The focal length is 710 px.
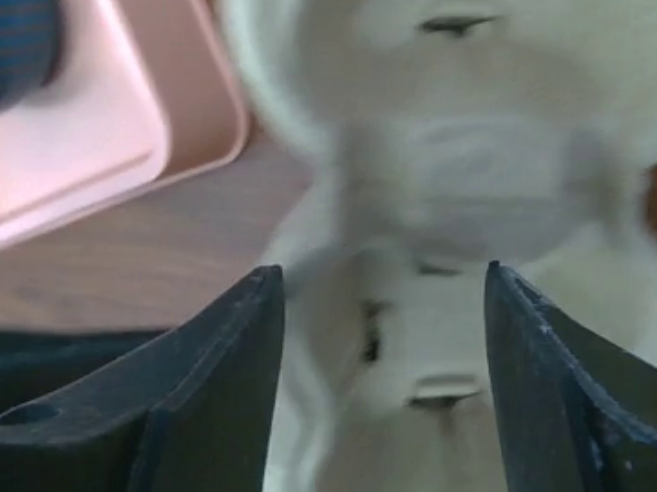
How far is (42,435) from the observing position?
0.212 ft

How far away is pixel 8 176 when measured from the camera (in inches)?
13.65

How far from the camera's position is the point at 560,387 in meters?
0.081

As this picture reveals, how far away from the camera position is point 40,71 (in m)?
0.285

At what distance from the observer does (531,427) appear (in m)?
0.097

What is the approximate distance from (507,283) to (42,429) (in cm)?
8.2

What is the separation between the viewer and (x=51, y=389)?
0.198 metres

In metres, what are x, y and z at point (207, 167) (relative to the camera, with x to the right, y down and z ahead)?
(-0.048, -0.032, 0.290)

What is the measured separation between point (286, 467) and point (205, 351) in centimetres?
7.4

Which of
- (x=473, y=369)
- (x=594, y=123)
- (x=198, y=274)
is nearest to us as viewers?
(x=594, y=123)

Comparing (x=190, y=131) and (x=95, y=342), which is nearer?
(x=95, y=342)

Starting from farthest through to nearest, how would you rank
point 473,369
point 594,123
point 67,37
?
point 67,37 → point 473,369 → point 594,123

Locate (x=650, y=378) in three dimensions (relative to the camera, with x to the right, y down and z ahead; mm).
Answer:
(38, 16, 83)

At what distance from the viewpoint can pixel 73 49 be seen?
290mm

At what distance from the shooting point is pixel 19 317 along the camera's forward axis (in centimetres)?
41.9

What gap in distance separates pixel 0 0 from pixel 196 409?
0.230 metres

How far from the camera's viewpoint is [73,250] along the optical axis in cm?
36.9

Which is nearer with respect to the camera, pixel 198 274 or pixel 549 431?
pixel 549 431

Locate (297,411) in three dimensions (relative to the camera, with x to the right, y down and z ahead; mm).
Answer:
(-6, 35, 157)

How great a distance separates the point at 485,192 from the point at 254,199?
15.4 centimetres

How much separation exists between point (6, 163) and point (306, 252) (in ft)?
0.804

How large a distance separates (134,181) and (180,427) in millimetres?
203

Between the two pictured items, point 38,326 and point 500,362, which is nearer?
point 500,362
